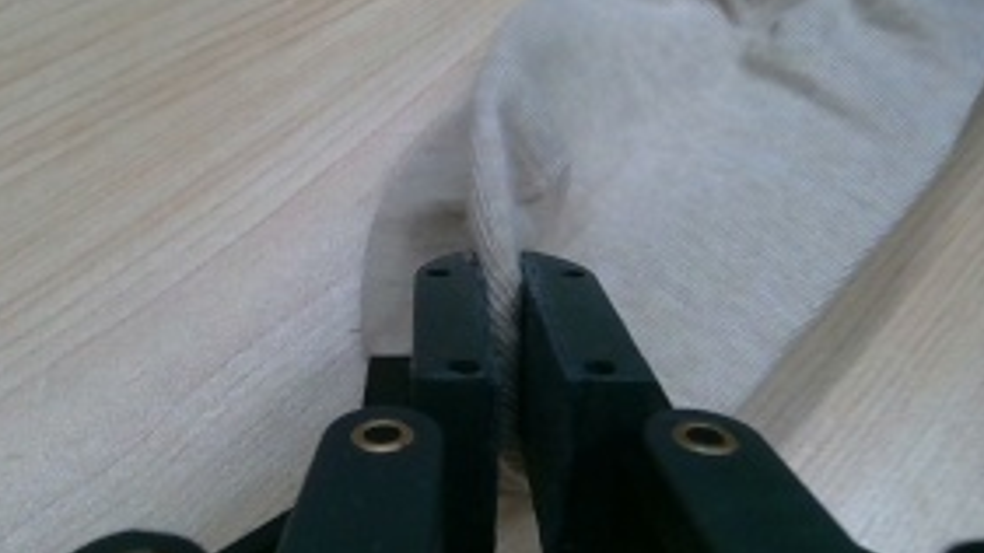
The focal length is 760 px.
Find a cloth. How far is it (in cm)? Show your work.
Pixel: (698, 134)
Endpoints: (524, 4), (862, 254)
Size in pixels = sqrt((862 - 524)^2 + (254 - 4)^2) = 420 px
Physical size ≈ 8.7 cm
Distance from the camera = focal length * physical size / size in pixels = 760 * 8.7 / 420 = 15.7 cm
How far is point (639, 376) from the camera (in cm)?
7.7
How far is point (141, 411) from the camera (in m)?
0.133
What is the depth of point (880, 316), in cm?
15.4
